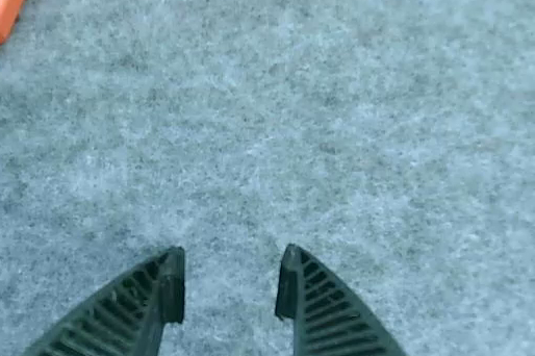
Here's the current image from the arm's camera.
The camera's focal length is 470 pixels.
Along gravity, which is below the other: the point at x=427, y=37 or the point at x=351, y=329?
the point at x=427, y=37
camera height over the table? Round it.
15 cm
